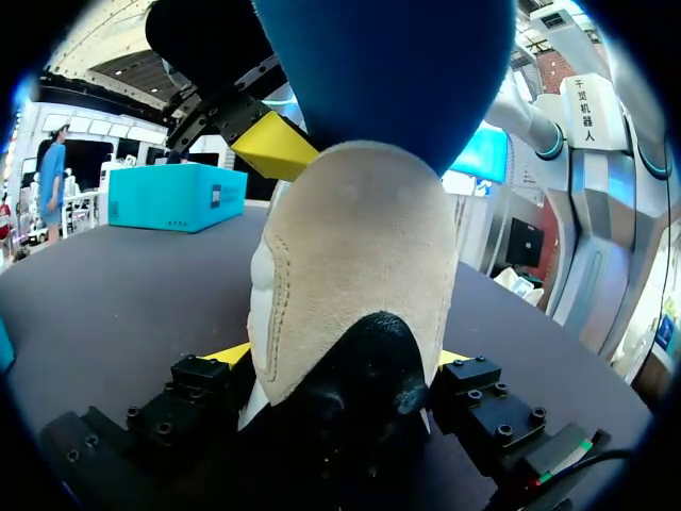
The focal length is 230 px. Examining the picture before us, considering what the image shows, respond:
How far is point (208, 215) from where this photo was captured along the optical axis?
436 millimetres

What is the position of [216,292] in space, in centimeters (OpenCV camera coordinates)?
(-12.1, 3.1, 20.0)

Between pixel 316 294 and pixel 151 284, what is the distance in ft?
0.73

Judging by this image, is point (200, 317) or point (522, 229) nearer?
point (200, 317)

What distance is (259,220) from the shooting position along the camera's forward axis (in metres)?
0.62

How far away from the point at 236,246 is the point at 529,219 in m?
2.27

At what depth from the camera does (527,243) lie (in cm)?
141.7

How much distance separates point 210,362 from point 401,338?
0.07m

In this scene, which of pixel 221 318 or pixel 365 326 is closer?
pixel 365 326

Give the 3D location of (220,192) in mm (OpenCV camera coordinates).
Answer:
(-289, -170, 484)

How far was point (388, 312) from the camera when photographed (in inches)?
2.51

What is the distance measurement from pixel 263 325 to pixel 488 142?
170.1 centimetres

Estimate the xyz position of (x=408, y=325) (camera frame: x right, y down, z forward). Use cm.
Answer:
(2.1, 2.0, 6.4)

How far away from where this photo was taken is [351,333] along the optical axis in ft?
0.20

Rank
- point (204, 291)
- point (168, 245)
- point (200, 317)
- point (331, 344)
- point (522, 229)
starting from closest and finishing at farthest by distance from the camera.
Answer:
point (331, 344) → point (200, 317) → point (204, 291) → point (168, 245) → point (522, 229)

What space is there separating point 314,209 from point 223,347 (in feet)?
0.40

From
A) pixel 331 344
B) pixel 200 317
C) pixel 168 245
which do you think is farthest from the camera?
pixel 168 245

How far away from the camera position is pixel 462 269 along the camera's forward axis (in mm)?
456

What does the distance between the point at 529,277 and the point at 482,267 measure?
20.26 inches

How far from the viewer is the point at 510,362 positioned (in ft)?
0.49

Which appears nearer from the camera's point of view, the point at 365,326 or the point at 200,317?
the point at 365,326

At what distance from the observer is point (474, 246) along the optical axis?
72.70 inches

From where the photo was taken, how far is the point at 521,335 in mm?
196
